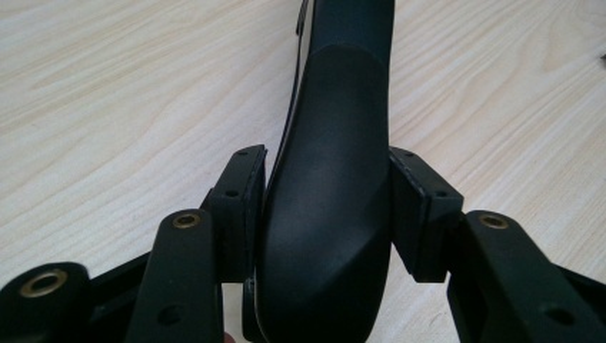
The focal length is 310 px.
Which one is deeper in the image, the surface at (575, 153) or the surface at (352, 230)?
The surface at (575, 153)
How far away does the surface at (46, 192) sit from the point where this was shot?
Around 16.4 centimeters
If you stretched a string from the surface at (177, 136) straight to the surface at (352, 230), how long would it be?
Around 13.5 centimeters
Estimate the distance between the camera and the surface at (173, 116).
Around 18.7 centimeters
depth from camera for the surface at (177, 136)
Around 18.2 centimeters
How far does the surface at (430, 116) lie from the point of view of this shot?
Around 20.6 centimeters
